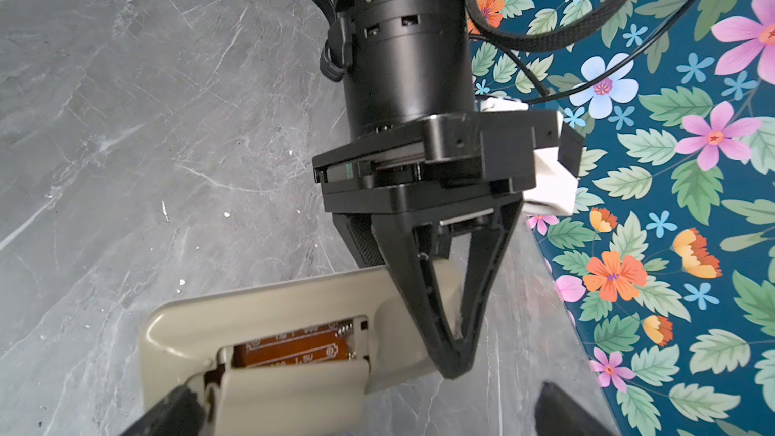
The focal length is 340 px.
gripper needs to line up with the remote control. which way should it move sideways, left or right?
left
In the picture, does the path from the small beige cover plate at (293,407) to the remote control go down or up?
up
In the direction the gripper is pointing, would moving 0.7 centimetres leave the fingertips short of the small beige cover plate at (293,407)? Answer yes or no.
yes
If I jog the gripper right, will it be heading away from the small beige cover plate at (293,407)? Answer yes or no.
yes
